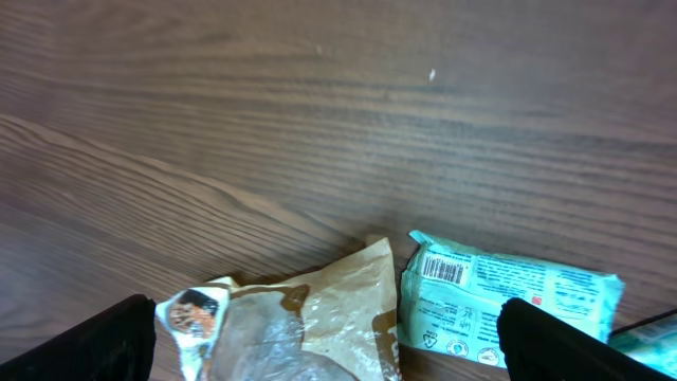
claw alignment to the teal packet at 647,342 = 18.7 centimeters to the right, then 9.8 centimeters down
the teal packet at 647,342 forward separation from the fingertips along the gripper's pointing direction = 7.8 centimeters
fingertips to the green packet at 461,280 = 15.2 centimeters
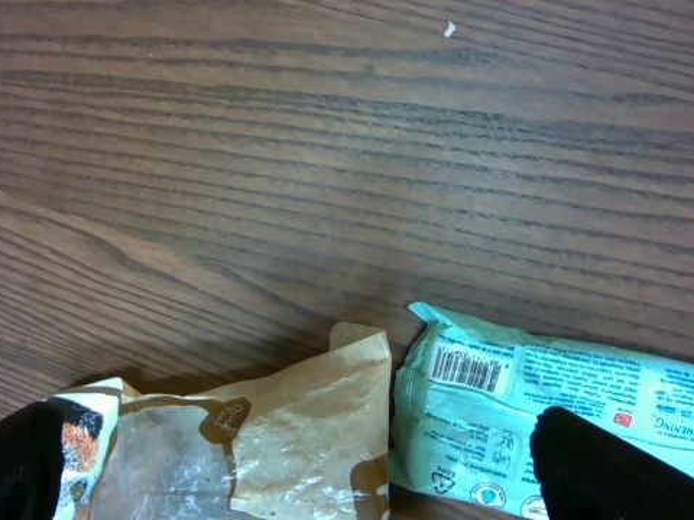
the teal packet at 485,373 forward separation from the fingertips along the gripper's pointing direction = 7.4 centimeters
